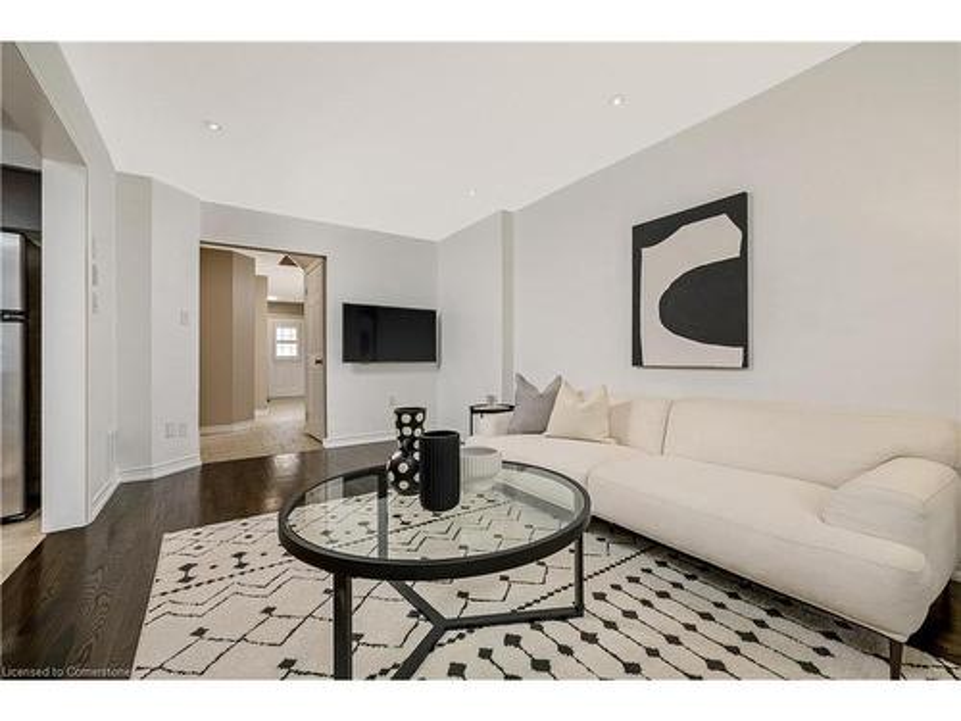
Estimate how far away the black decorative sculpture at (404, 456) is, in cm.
175.7
